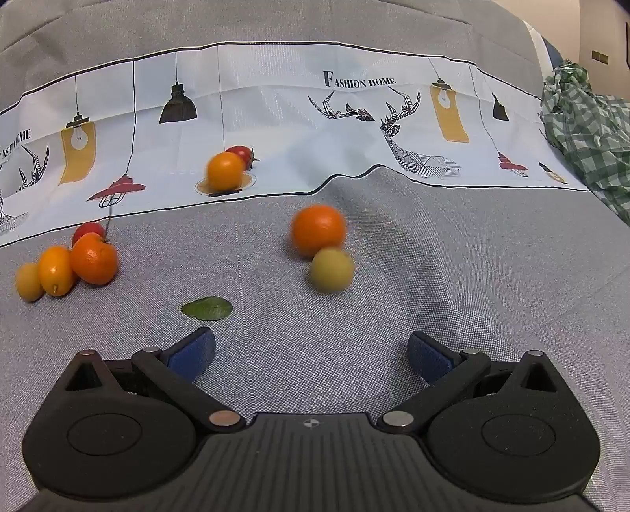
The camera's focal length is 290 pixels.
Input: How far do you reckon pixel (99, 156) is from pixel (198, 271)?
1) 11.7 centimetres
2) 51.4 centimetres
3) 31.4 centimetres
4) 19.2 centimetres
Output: 3) 31.4 centimetres
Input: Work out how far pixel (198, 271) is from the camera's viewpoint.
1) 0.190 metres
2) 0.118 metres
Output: 1) 0.190 metres
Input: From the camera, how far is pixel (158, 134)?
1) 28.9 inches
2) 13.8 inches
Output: 2) 13.8 inches
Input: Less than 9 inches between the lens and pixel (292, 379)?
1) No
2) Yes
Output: 2) Yes
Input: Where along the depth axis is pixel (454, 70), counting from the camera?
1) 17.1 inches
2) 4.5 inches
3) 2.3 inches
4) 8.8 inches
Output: 1) 17.1 inches
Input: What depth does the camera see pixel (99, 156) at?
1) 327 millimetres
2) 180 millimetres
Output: 1) 327 millimetres
